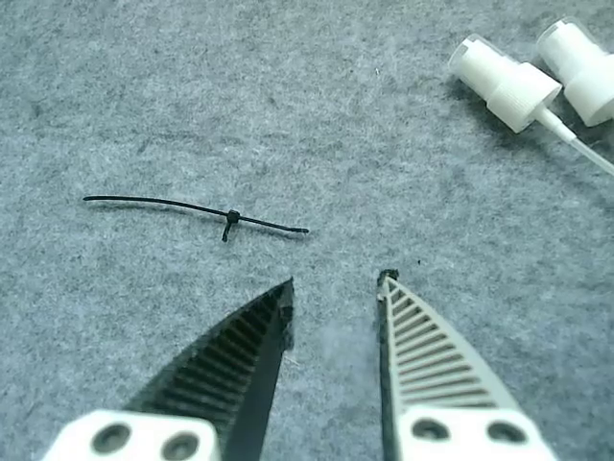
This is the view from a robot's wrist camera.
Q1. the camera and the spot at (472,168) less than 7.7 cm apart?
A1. No.

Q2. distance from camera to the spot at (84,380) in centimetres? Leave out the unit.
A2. 19.0

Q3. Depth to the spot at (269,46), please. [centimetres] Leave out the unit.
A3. 21.4

